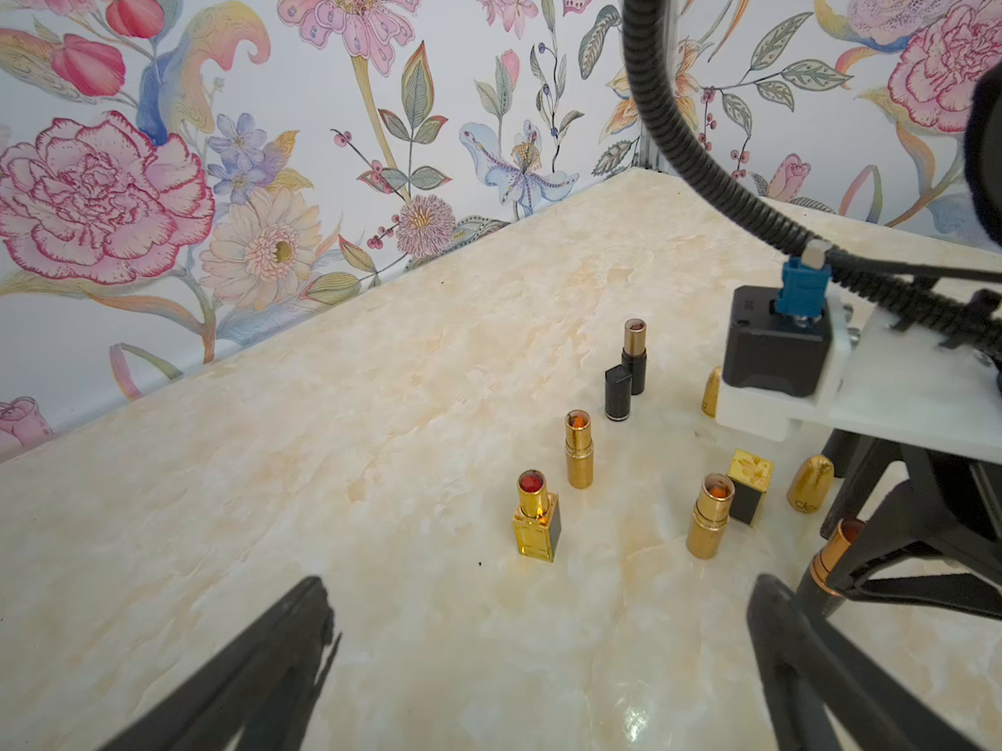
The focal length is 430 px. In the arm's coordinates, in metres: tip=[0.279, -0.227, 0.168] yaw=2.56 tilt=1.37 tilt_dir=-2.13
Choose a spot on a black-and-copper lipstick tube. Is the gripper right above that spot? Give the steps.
Black-and-copper lipstick tube: at (633, 329)
Going straight down, the gripper lands: below the picture
Offset right in the picture ≈ 0.065 m
Offset up in the picture ≈ 0.244 m
Picture right, in the arm's axes = (cos(yaw), sin(yaw)) = (cos(2.56), sin(2.56)) = (-0.836, 0.549)
Picture up, in the arm's axes = (-sin(yaw), cos(yaw)) = (-0.549, -0.836)
Move = offset right × picture right + offset up × picture up = 0.065 × (-0.836, 0.549) + 0.244 × (-0.549, -0.836) = (-0.188, -0.168) m
New position = tip + move = (0.279, -0.227) + (-0.188, -0.168) = (0.091, -0.395) m
Length of the move = √((-0.188)² + (-0.168)²) = 0.252 m
Lined up (within 0.02 m)? 0.252 ≥ 0.02, so no
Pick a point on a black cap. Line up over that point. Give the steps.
Black cap: at (616, 375)
Going straight down, the gripper lands: below the picture
Offset right in the picture ≈ 0.048 m
Offset up in the picture ≈ 0.215 m
Picture right, in the arm's axes = (cos(yaw), sin(yaw)) = (cos(2.56), sin(2.56)) = (-0.836, 0.549)
Picture up, in the arm's axes = (-sin(yaw), cos(yaw)) = (-0.549, -0.836)
Move = offset right × picture right + offset up × picture up = 0.048 × (-0.836, 0.549) + 0.215 × (-0.549, -0.836) = (-0.158, -0.153) m
New position = tip + move = (0.279, -0.227) + (-0.158, -0.153) = (0.121, -0.380) m
Length of the move = √((-0.158)² + (-0.153)²) = 0.220 m
Already lined up (within 0.02 m)? 0.220 ≥ 0.02, so no
